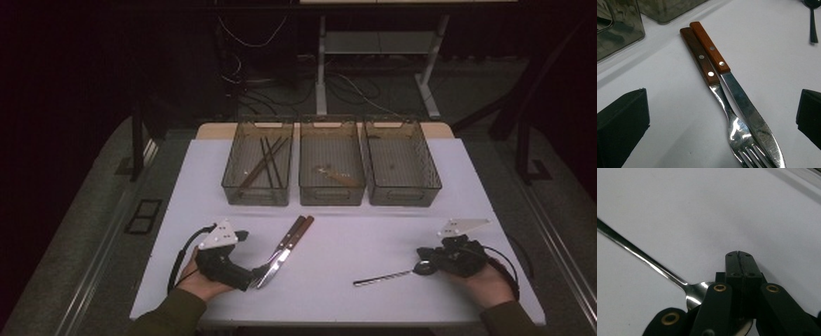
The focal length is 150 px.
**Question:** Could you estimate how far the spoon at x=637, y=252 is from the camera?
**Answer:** ~132mm

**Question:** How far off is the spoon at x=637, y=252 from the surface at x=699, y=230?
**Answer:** ~55mm

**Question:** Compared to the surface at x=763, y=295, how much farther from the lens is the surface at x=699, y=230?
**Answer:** ~67mm

